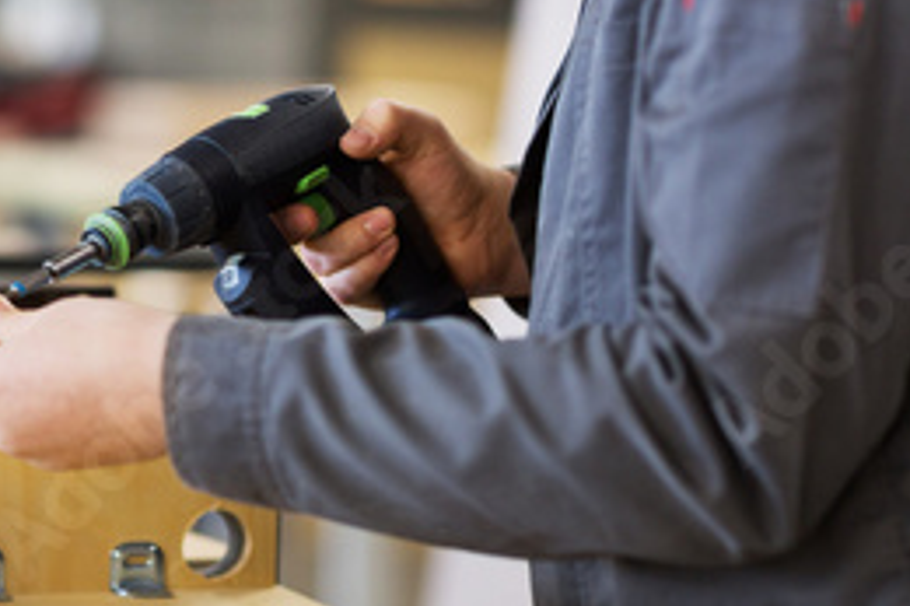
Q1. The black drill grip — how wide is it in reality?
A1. 0.04 metres

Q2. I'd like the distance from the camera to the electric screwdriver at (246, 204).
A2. 1.81 metres

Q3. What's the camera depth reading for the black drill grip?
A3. 1.92 metres

